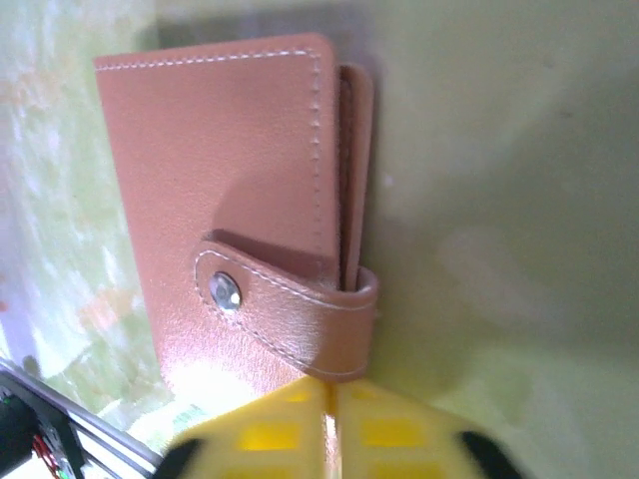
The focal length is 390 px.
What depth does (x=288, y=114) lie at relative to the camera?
74mm

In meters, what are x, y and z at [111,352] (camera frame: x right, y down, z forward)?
(-0.113, 0.060, 0.207)

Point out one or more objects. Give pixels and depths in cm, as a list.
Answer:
- card holder [229, 200]: 9.0 cm

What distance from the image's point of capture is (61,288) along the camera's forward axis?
222 mm

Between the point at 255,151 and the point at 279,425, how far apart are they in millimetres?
54

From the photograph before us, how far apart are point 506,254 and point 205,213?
6.8cm

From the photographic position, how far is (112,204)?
5.97 inches

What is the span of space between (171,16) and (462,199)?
87 millimetres

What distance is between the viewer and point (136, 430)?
0.735 feet

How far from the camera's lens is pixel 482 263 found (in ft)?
0.237

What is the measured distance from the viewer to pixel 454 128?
0.222 ft

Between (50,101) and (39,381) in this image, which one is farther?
(39,381)

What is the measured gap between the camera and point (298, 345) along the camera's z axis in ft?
0.288

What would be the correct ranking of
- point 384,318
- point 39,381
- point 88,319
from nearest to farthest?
point 384,318
point 88,319
point 39,381

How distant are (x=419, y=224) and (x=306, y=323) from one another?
3.2cm

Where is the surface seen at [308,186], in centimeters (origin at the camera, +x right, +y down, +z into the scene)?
(-0.3, -1.1, 7.7)

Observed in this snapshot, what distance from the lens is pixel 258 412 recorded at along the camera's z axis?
7.2 cm

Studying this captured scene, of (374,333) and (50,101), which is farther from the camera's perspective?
(50,101)
